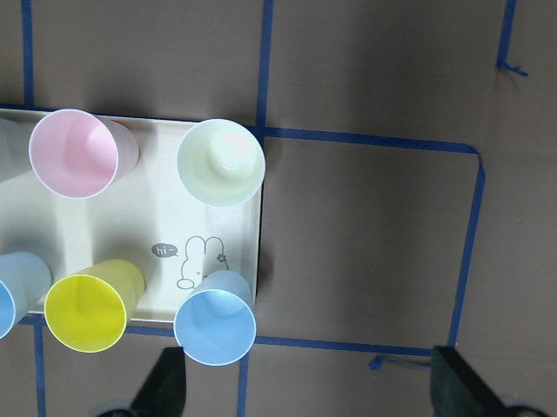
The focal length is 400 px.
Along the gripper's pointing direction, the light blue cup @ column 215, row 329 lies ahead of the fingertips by 26.0 centimeters.
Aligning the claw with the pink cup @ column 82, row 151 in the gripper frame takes 21.4 centimeters to the left and 8.8 centimeters up.
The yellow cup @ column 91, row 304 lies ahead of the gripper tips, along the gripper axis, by 25.7 centimeters.
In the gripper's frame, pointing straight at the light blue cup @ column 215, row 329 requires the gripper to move down.
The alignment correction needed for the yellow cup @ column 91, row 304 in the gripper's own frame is 21.4 centimeters to the left and 7.2 centimeters down.
